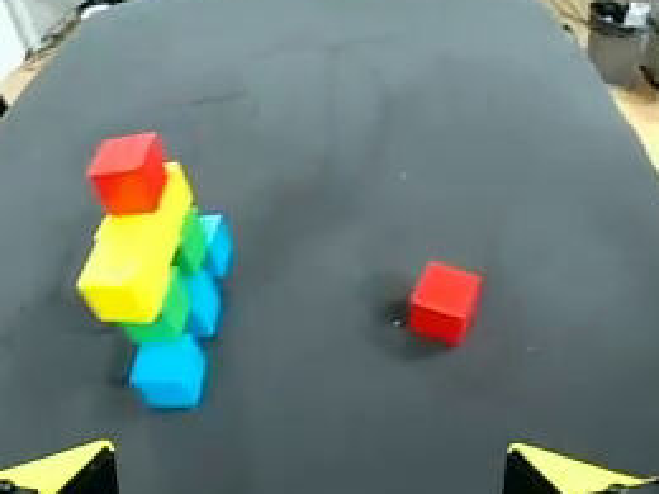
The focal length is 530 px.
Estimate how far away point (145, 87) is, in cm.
55.5
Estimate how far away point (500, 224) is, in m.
0.350
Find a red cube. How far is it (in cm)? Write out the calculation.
Position in the image: (444, 297)
Edge pixels: (431, 338), (455, 266)
Size in the image = sqrt((455 - 431)**2 + (338 - 266)**2) = 76 px
Real size ~ 4.3 cm
Distance from the camera = focal length * real size / size in the image = 530 * 4.3 / 76 = 30.0 cm
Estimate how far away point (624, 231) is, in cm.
32.8
